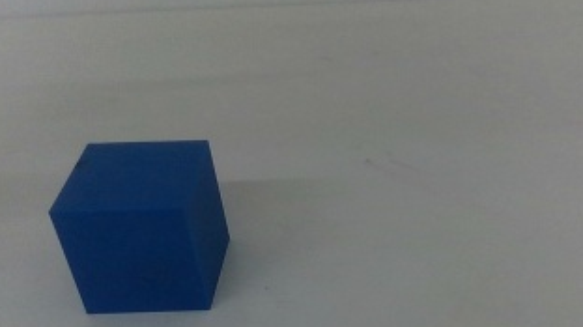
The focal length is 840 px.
The physical width of the blue cube comes out to 71mm.
